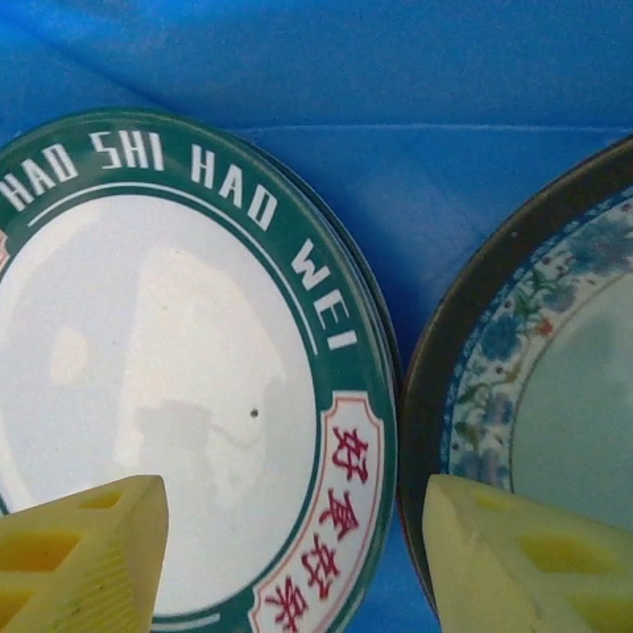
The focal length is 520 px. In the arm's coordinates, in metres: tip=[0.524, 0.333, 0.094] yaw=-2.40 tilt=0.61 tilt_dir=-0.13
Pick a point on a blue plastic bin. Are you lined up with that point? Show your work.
Blue plastic bin: at (425, 115)
Going straight down, the gripper lands at: (356, 451)
Gap right in the picture ≈ 0.013 m
Gap up in the picture ≈ 0.086 m
Picture right, in the arm's axes = (cos(yaw), sin(yaw)) = (cos(-2.40), sin(-2.40)) = (-0.737, -0.675)
Picture up, in the arm's axes = (-sin(yaw), cos(yaw)) = (0.675, -0.737)
Move = gap right × picture right + gap up × picture up = 0.013 × (-0.737, -0.675) + 0.086 × (0.675, -0.737) = (0.048, -0.072) m
New position = tip + move = (0.524, 0.333) + (0.048, -0.072) = (0.572, 0.261) m
Length of the move = √(0.048² + (-0.072)²) = 0.087 m
Lined up (within 0.02 m)? 0.087 ≥ 0.02, so no
